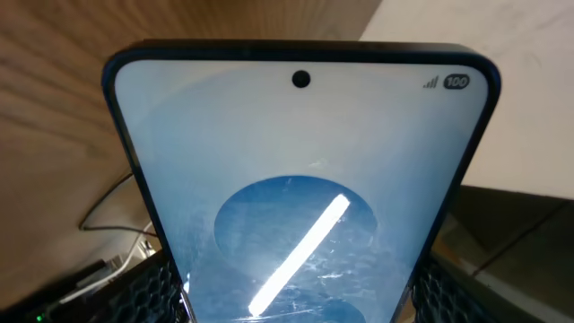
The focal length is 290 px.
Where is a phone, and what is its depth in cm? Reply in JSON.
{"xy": [300, 142], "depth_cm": 6.2}
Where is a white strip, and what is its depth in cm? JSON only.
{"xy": [334, 212], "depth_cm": 7.2}
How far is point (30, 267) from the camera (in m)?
0.338
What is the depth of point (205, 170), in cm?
6.6
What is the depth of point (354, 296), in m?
0.093
